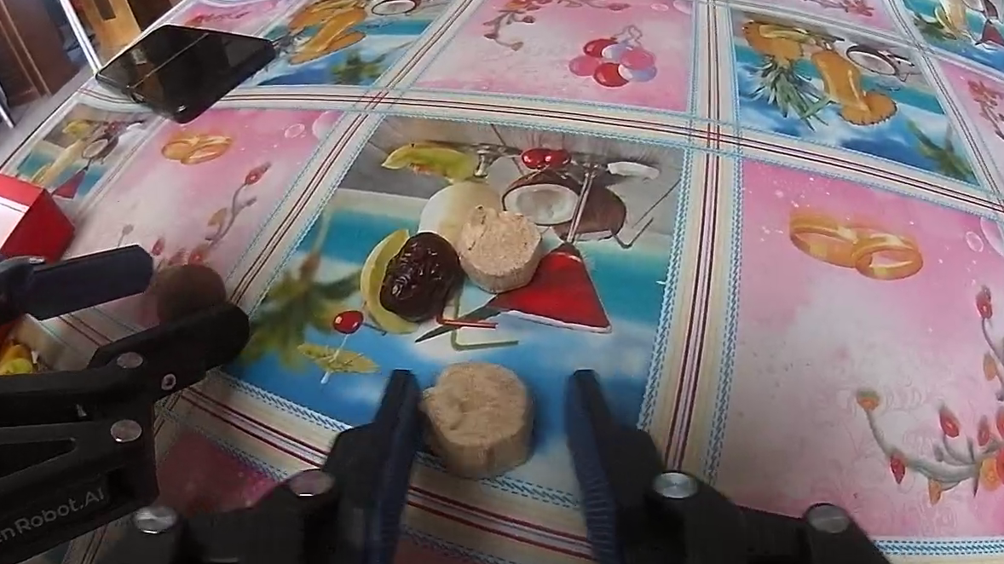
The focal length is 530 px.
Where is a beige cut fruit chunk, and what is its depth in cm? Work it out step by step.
Pixel: (480, 427)
Edge pixels: (429, 420), (533, 420)
Size in pixels = 533 − 429 = 104 px
Actual size ≈ 2.4 cm
Depth = focal length × actual size ÷ size in pixels = 530 × 2.4 ÷ 104 = 12.2 cm
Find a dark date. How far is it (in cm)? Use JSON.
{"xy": [418, 273], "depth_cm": 14.4}
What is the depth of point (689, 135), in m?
0.19
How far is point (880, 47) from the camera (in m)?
0.23
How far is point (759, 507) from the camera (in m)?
0.10
